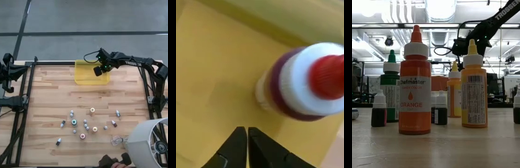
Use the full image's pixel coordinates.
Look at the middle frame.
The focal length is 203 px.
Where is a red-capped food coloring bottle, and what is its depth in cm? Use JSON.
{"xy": [316, 81], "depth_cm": 7.5}
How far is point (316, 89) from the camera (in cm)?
7.6
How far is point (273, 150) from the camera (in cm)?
7.9
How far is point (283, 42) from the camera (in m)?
0.17
